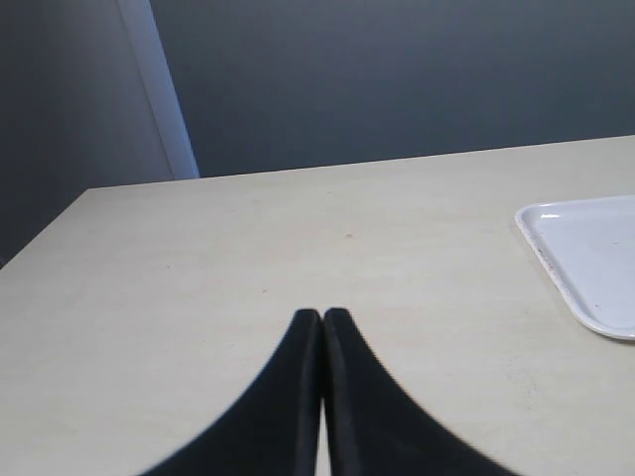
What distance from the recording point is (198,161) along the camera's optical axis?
3.155 ft

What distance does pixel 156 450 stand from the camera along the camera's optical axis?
326 mm

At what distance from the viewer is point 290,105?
879mm

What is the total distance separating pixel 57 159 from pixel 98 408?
0.661 metres

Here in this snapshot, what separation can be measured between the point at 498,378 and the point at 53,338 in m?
0.376

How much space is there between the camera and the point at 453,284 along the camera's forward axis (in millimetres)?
436

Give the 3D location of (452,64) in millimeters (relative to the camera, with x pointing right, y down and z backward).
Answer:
(227, -250, -813)

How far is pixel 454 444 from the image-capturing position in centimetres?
6.5

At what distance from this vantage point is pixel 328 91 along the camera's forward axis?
859 millimetres

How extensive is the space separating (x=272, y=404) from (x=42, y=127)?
0.936m

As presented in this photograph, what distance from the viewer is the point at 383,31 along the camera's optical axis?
80.2cm

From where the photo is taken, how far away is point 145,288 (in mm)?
494

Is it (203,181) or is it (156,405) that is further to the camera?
(203,181)

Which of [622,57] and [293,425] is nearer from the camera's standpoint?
[293,425]

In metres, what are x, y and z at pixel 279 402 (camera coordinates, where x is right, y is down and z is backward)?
(-0.006, 0.029, -0.076)

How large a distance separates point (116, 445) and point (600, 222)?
47.1 cm

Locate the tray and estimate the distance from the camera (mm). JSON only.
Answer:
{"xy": [595, 262], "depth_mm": 437}

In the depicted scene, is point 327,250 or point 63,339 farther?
point 327,250
